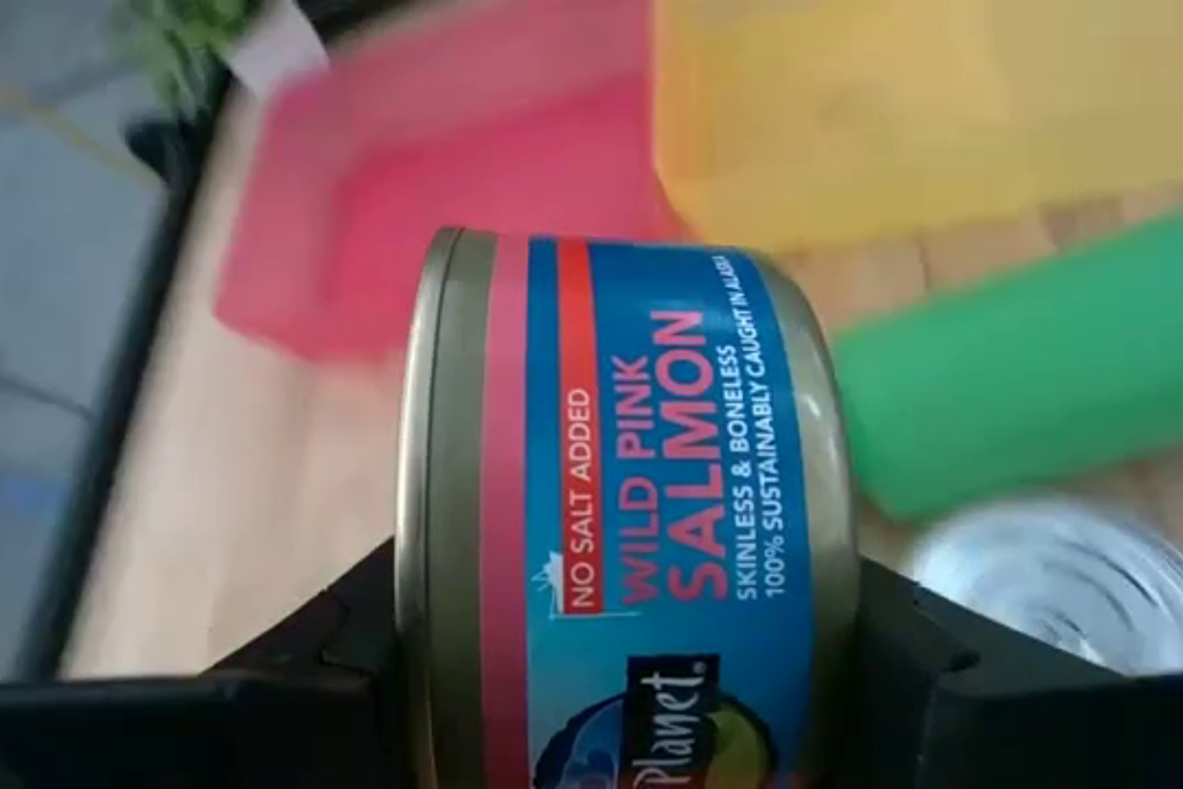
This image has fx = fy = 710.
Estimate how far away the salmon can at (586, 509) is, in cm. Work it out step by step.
Real size ≈ 4.4 cm
Endpoints: (399, 509), (851, 509)
Size in pixels = 851 − 399 = 452 px
Distance from the camera = focal length × real size ÷ size in pixels = 710 × 4.4 ÷ 452 = 6.9 cm
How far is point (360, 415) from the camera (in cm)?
41.3
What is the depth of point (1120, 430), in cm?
21.3
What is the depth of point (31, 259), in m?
2.524
